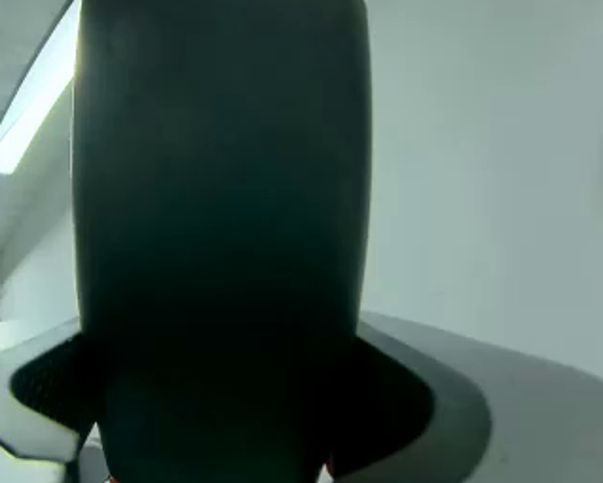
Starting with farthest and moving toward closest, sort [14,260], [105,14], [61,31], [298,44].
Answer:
1. [14,260]
2. [61,31]
3. [298,44]
4. [105,14]

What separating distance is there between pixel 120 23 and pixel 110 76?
1.4cm

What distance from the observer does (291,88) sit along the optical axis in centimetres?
6.6

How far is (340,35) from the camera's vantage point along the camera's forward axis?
6.6cm

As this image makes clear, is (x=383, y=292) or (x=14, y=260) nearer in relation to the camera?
(x=383, y=292)

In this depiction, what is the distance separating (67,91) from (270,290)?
1833mm

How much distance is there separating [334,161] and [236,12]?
47 millimetres

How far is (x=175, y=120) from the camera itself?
0.058 m

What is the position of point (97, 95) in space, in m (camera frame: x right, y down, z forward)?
(-0.046, -0.032, 0.048)

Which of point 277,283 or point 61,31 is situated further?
point 61,31

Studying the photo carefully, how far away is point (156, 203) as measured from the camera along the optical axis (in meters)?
0.062

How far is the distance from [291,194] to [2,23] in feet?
5.231

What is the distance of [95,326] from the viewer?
6.5 cm

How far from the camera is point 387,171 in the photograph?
0.914m

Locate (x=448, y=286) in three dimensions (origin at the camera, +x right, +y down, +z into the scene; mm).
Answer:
(437, 146, 882)

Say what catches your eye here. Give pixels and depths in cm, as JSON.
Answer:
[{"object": "nozzle", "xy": [220, 237], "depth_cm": 7.1}]

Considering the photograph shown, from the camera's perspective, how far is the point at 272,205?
0.073 m

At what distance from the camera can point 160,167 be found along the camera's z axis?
0.060m
